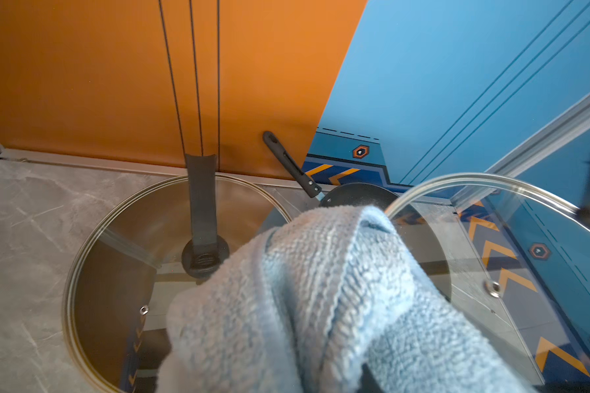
**Question:** How much should the hand move in the plane perpendicular to the gripper's axis to point right at the cloth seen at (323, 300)?
**Answer:** right 0.4 centimetres and up 3.1 centimetres

**Question:** Estimate the distance between the camera and the cloth.
**Answer:** about 6.7 centimetres

